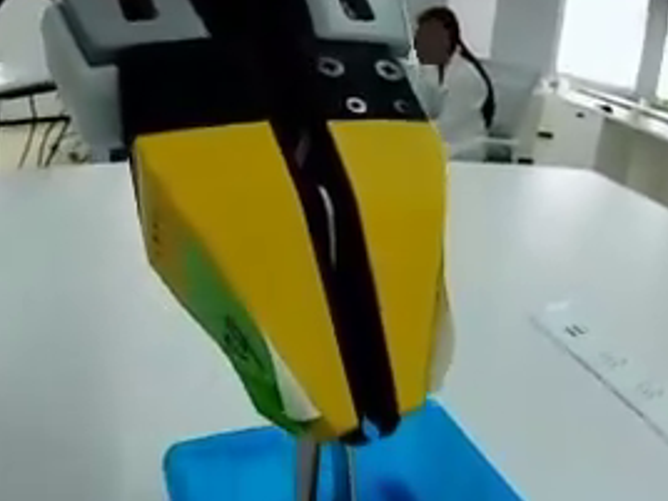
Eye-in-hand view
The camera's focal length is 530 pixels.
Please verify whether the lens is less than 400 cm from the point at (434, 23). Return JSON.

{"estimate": true}

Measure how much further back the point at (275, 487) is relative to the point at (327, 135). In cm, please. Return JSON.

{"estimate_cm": 12.2}

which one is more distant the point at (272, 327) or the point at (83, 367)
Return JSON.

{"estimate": "point at (83, 367)"}

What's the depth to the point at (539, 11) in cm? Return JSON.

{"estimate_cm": 382.1}

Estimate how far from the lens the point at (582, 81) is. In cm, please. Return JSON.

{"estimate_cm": 475.2}

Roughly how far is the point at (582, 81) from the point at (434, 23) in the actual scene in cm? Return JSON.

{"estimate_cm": 348.6}

